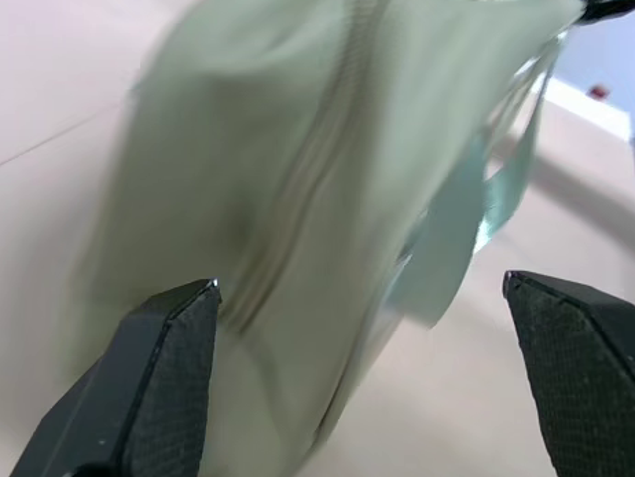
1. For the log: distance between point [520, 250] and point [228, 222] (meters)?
0.303 m
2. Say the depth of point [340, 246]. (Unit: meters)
0.105 m
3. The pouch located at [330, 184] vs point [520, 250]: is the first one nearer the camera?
yes
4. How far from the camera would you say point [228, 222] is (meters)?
0.115 m
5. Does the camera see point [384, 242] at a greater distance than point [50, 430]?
yes
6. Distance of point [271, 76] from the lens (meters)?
0.103 m
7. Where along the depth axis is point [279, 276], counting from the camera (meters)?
0.113 m
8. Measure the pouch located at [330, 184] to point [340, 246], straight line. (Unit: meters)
0.012 m
